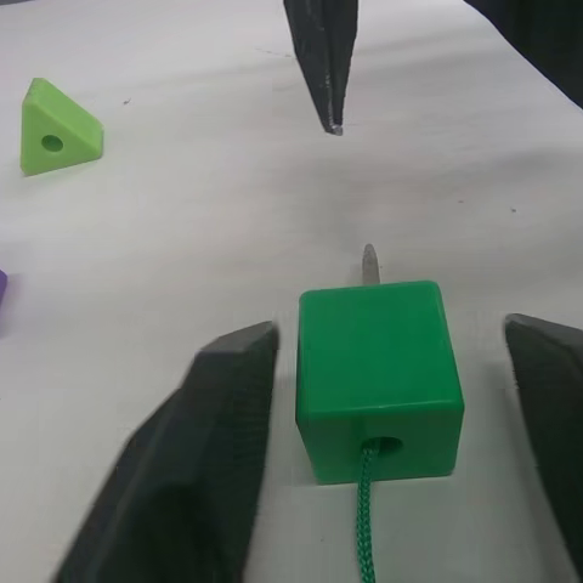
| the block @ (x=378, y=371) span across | 3 centimetres |
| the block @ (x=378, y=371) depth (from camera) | 9 centimetres |
